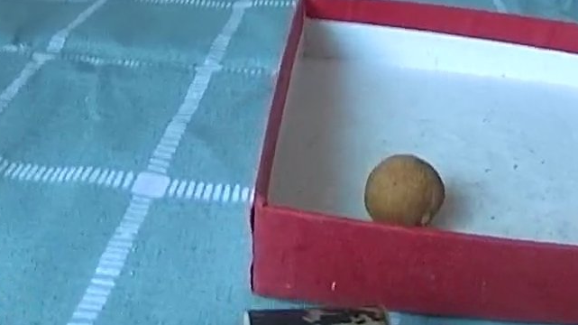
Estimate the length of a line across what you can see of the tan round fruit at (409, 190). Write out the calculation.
Actual span ≈ 2.7 cm
Endpoints: (363, 190), (444, 190)
Span in pixels = 444 - 363 = 81 px
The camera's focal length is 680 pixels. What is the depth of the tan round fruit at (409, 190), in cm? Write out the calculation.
Distance = focal length · actual span / span in pixels = 680 · 2.7 / 81 = 22.7 cm
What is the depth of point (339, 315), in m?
0.155
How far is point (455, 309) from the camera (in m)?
0.191
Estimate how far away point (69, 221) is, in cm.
23.3
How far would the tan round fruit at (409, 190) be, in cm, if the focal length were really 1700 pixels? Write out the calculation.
Distance = focal length · actual span / span in pixels = 1700 · 2.7 / 81 = 56.7 cm
